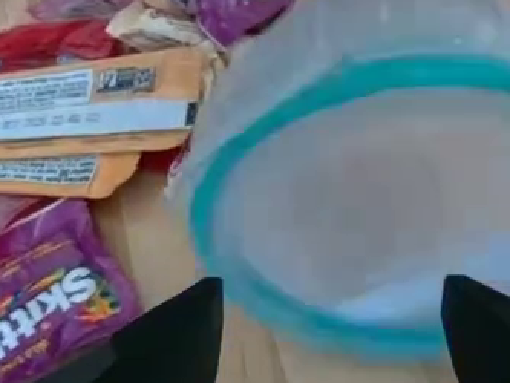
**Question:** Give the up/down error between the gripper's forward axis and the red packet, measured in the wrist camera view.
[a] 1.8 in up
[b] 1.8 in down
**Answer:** [a] 1.8 in up

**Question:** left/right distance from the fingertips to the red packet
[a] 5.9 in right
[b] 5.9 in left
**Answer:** [b] 5.9 in left

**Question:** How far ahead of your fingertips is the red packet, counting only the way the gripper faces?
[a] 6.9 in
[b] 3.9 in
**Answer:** [a] 6.9 in

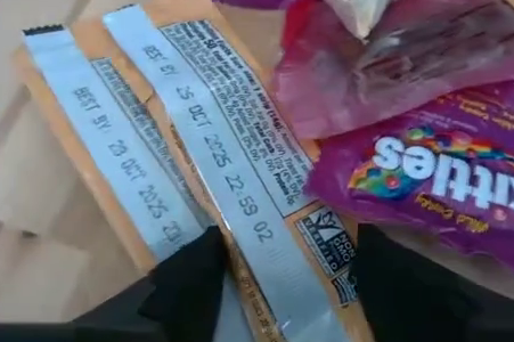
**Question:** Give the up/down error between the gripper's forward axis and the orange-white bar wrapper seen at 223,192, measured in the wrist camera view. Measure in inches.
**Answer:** 0.6 in up

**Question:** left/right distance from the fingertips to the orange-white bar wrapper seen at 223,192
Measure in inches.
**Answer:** 0.8 in left

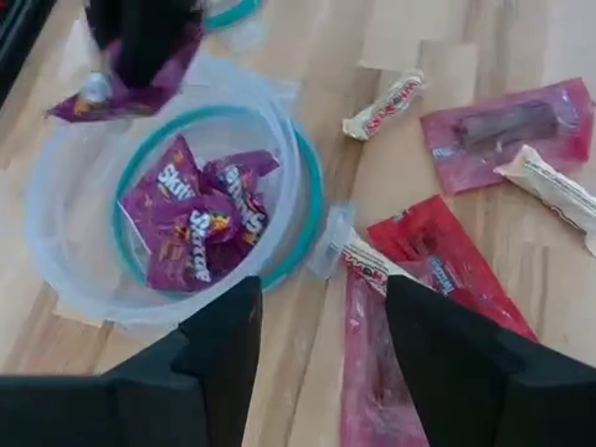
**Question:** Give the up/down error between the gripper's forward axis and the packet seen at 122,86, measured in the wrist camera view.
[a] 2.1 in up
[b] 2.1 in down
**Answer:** [a] 2.1 in up

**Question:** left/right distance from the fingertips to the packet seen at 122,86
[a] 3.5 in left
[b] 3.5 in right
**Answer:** [a] 3.5 in left

